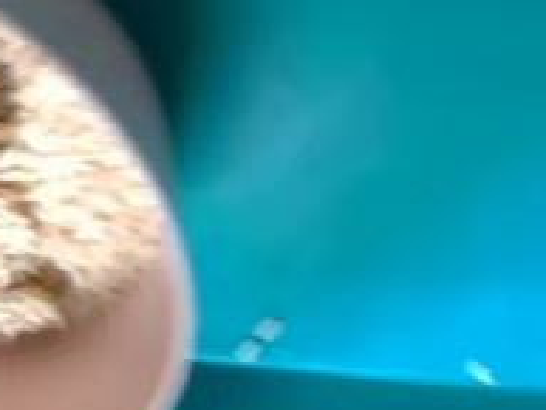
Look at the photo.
Depth estimate for point column 4, row 80, please. [cm]
Looks like 15 cm.

Find the distance between point column 7, row 332 and the camera. [cm]
It's 18 cm away.

From the camera, how far is point column 301, row 405 (cm)?
The depth is 20 cm.

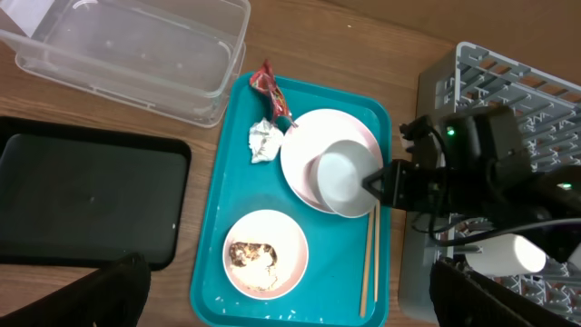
Depth estimate for point column 68, row 302, please. [cm]
Looks like 6 cm.

Find the distance between point column 279, row 75 and the camera. [cm]
It's 55 cm away.

From the camera, how far is point column 219, row 98 (cm)?
The depth is 43 cm.

